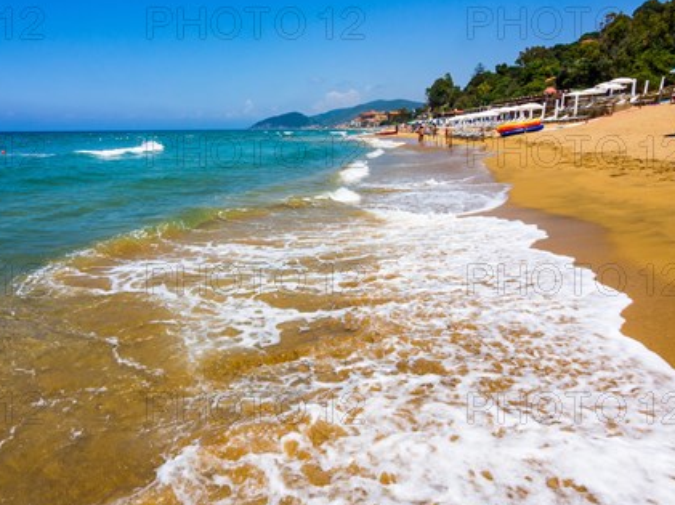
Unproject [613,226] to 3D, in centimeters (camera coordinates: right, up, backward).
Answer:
(565, 55, -972)

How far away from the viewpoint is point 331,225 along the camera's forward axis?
12.2m

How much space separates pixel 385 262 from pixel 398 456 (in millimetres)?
5216

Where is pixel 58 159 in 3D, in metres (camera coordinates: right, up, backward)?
(-26.02, 8.67, -39.49)

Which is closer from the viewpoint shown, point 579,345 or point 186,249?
point 579,345

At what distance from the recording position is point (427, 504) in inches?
123

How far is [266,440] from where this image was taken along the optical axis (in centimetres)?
376

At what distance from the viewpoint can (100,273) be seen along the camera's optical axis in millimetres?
8265

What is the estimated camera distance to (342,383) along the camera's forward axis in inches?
181

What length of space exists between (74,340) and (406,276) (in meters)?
5.04

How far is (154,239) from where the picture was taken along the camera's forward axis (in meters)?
10.9

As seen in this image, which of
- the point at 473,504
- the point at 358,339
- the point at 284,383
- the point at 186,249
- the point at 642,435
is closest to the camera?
the point at 473,504

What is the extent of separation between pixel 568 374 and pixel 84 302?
21.8 ft

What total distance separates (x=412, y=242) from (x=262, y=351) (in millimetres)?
5442

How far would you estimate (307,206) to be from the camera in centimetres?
1532

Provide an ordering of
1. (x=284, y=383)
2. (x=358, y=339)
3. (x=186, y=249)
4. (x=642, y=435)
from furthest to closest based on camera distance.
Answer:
(x=186, y=249), (x=358, y=339), (x=284, y=383), (x=642, y=435)

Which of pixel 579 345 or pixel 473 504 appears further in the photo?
pixel 579 345

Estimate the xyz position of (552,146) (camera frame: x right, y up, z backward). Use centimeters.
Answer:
(1264, 632, -2742)

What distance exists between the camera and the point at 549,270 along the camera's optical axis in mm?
7654

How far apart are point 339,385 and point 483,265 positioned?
4456 mm

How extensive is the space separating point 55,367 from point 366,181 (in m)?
18.6

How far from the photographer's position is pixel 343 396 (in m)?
4.36
